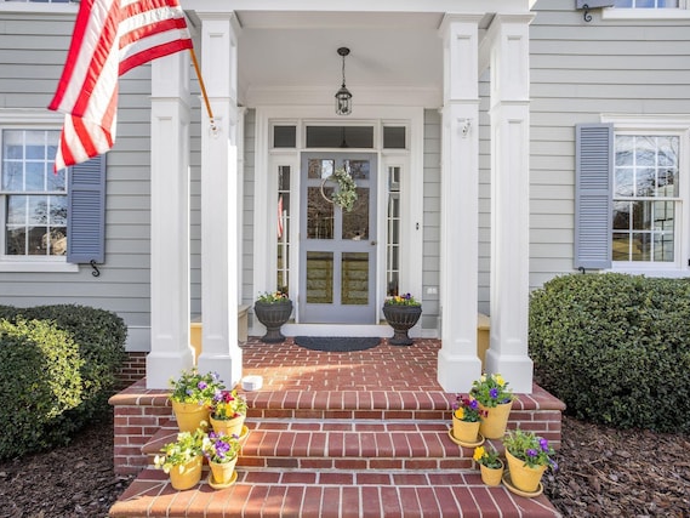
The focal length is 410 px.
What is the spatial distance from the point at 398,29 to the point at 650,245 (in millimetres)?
3430

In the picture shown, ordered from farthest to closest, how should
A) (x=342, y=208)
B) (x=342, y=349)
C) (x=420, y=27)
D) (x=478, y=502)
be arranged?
(x=342, y=208) → (x=342, y=349) → (x=420, y=27) → (x=478, y=502)

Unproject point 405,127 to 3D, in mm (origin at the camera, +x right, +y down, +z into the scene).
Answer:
(683, -1476, 4585)

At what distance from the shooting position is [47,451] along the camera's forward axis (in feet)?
9.47

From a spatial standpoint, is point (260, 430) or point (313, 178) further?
point (313, 178)

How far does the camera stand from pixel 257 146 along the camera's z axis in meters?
4.46

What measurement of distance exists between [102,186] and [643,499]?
16.2ft

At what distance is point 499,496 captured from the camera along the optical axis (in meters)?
2.16

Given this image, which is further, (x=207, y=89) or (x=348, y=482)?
(x=207, y=89)

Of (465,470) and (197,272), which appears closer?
(465,470)

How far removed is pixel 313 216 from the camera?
4.59 m

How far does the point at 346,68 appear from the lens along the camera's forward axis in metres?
4.09

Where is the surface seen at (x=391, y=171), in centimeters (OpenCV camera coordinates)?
(52, -99, 462)

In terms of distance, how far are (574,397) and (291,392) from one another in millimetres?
2204

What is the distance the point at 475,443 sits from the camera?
7.81ft

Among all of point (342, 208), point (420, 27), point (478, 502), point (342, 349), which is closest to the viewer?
point (478, 502)

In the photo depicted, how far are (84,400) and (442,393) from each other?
254 cm

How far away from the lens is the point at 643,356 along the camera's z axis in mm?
2894

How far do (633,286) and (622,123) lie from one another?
195cm

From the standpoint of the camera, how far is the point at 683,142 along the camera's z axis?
420 cm

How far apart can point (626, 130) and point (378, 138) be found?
2551 millimetres

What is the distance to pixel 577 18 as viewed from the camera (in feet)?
13.5

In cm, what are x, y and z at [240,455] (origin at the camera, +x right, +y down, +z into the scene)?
(-60, 112, 233)
